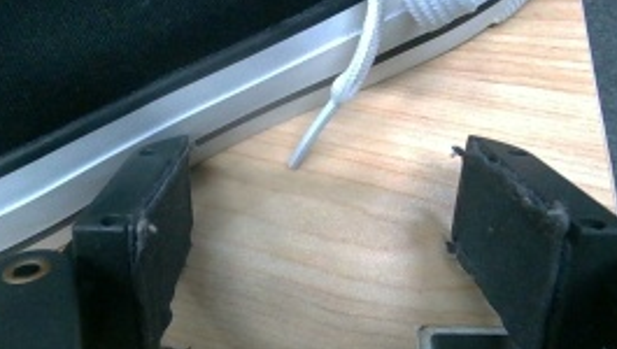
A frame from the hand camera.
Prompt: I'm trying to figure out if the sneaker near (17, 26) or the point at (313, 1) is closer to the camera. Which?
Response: The sneaker near (17, 26)

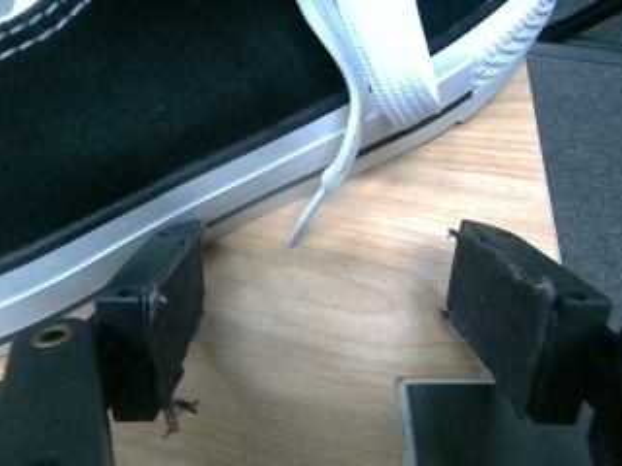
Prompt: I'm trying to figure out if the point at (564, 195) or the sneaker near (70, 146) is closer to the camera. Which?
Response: The sneaker near (70, 146)

